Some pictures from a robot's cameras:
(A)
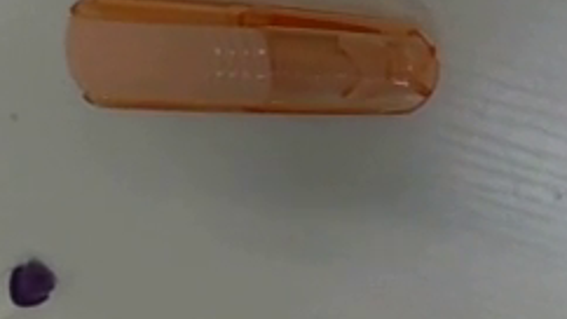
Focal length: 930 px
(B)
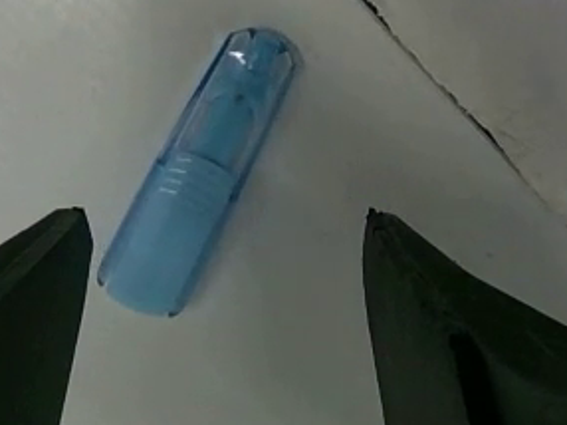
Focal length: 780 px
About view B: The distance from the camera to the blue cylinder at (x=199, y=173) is 20.8 centimeters.
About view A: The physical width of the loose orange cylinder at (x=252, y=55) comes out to 2.5 centimeters.
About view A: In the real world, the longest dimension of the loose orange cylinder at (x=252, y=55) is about 8.5 centimeters.
